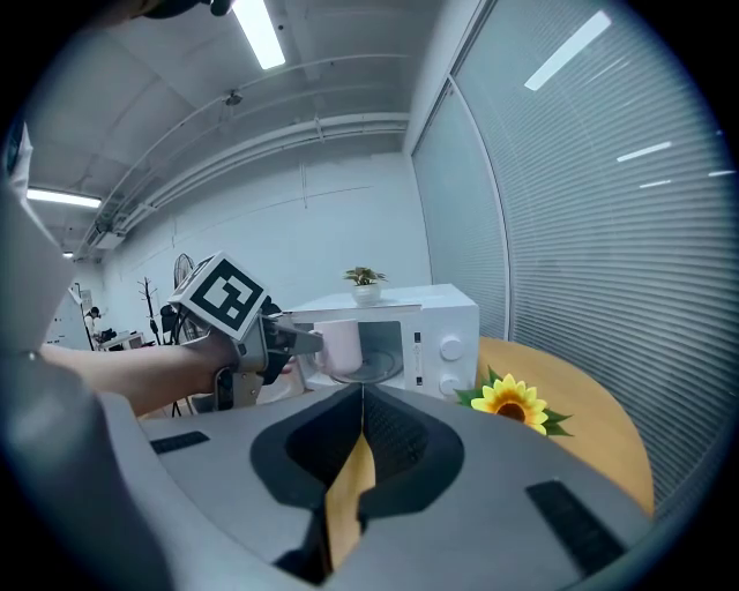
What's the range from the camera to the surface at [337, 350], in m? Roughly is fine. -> 0.27 metres.
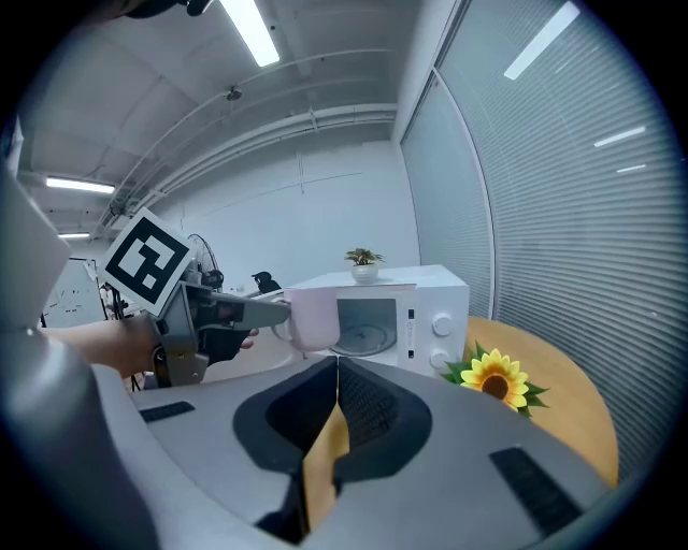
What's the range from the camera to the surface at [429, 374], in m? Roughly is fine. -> 0.30 metres.
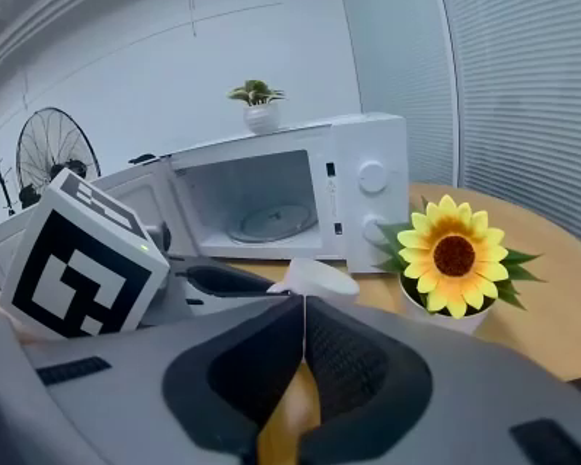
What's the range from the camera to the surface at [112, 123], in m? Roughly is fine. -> 1.74 metres.
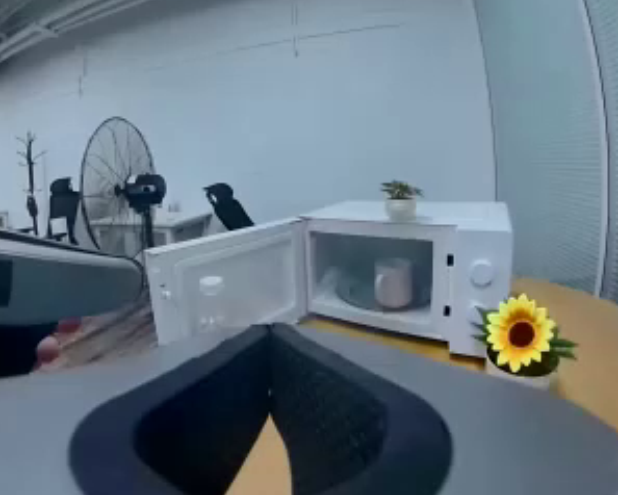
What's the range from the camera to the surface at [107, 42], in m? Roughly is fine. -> 2.44 metres.
